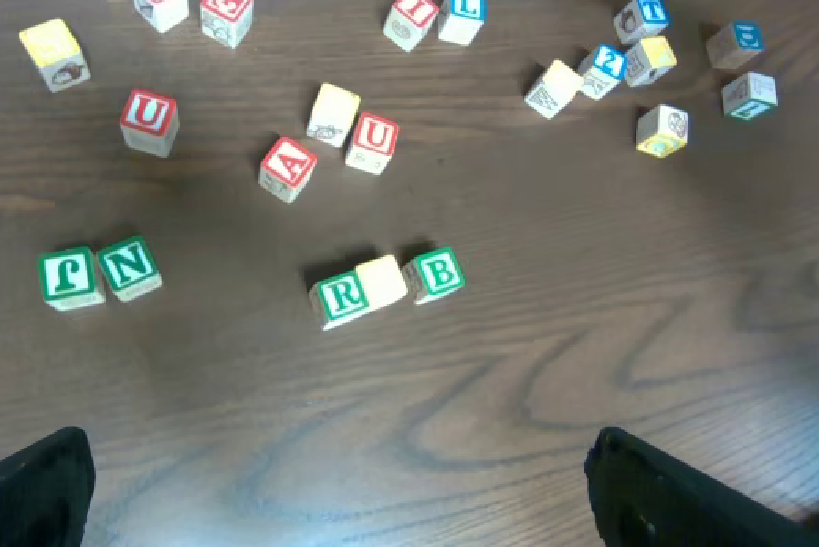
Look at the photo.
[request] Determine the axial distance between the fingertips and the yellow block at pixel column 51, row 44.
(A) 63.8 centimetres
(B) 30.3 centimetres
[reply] (B) 30.3 centimetres
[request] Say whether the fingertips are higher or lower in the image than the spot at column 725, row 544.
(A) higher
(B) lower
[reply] (A) higher
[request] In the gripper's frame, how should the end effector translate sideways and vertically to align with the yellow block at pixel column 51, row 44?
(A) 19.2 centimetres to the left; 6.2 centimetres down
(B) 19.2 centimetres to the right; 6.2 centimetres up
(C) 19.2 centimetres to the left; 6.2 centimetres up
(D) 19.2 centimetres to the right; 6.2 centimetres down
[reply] (C) 19.2 centimetres to the left; 6.2 centimetres up
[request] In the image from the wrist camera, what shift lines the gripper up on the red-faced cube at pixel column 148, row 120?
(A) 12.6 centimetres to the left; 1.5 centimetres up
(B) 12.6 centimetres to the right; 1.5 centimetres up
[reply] (A) 12.6 centimetres to the left; 1.5 centimetres up
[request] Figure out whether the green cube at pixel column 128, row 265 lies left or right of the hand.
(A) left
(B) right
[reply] (A) left
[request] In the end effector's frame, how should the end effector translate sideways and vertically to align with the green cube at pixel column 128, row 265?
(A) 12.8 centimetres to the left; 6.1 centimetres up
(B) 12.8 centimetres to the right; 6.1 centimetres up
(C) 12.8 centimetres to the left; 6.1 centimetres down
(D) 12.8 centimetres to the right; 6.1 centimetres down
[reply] (C) 12.8 centimetres to the left; 6.1 centimetres down
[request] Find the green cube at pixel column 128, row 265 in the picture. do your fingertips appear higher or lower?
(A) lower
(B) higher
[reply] (A) lower
